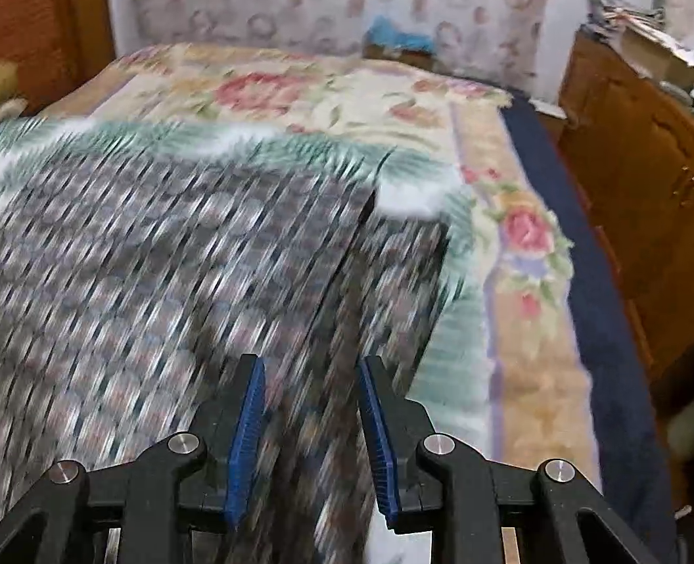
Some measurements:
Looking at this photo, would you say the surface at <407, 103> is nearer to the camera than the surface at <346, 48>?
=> yep
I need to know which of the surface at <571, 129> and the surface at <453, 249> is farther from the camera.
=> the surface at <571, 129>
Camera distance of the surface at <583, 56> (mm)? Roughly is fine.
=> 1480 millimetres
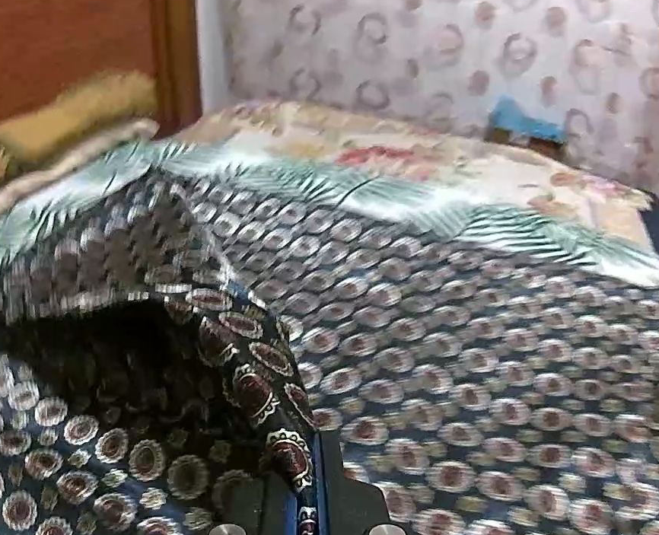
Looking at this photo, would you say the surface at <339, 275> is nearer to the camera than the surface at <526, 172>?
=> yep
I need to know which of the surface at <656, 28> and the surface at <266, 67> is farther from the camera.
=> the surface at <266, 67>
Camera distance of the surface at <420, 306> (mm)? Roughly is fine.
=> 249 millimetres
